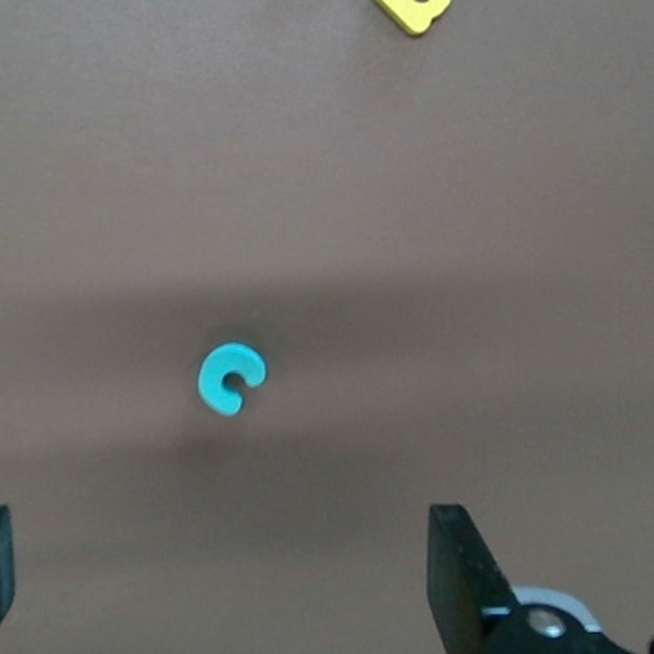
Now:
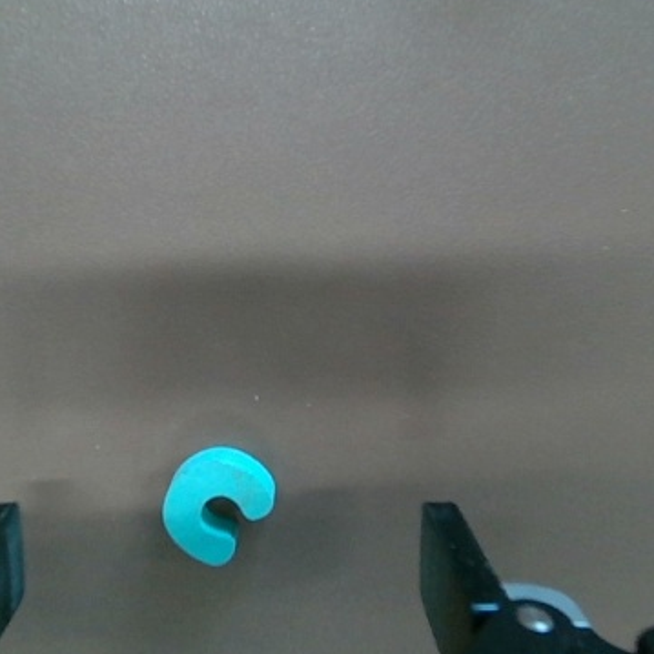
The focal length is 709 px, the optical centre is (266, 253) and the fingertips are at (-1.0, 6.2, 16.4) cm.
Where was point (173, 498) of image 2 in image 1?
[204, 373]
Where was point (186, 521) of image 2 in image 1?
[212, 387]
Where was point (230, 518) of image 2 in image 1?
[238, 386]
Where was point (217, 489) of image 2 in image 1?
[231, 366]
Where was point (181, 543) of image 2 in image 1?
[209, 401]
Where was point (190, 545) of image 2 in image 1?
[214, 402]
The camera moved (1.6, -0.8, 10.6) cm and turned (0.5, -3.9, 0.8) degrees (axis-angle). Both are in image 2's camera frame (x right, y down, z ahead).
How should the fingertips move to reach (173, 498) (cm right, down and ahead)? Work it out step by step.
In image 1: (204, 373)
Lens distortion: small
With the camera's turn undone = (204, 373) rotated by (-0.5, 3.9, -0.8) degrees = (254, 379)
Disparity in y = 379 - 498 = -119 px
Pixels from centre = 379 - 253 = 126 px
Depth = (focal length * move down - pixels from centre * move ahead) / disparity = (709 * (-0.8) - 126 * 10.6) / (-119) = (-567.2 - 1335.6) / (-119) = -1902.8 / (-119) = 16.0 cm
Right of the camera = (x - centre x) * depth / focal length = (173 - 266) * 16.0 / 709 = -2.1 cm
Down from the camera = (y - centre y) * depth / focal length = (498 - 253) * 16.0 / 709 = 5.5 cm
Offset = (right, down, depth) - fingertips = (-2.1, 5.5, 16.0) - (-1.0, 6.2, 16.4) = (-1.1, -0.7, -0.4) cm
Between the fingers? yes
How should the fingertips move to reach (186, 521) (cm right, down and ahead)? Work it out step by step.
In image 1: (212, 387)
Lens distortion: small
With the camera's turn undone = (212, 387) rotated by (-0.5, 3.9, -0.8) degrees = (262, 393)
Disparity in y = 393 - 521 = -128 px
Pixels from centre = 393 - 253 = 140 px
Depth = (focal length * move down - pixels from centre * move ahead) / disparity = (709 * (-0.8) - 140 * 10.6) / (-128) = (-567.2 - 1484) / (-128) = -2051.2 / (-128) = 16.0 cm
Right of the camera = (x - centre x) * depth / focal length = (186 - 266) * 16.0 / 709 = -1.8 cm
Down from the camera = (y - centre y) * depth / focal length = (521 - 253) * 16.0 / 709 = 6.0 cm
Offset = (right, down, depth) - fingertips = (-1.8, 6.0, 16.0) - (-1.0, 6.2, 16.4) = (-0.8, -0.2, -0.4) cm
Between the fingers? yes
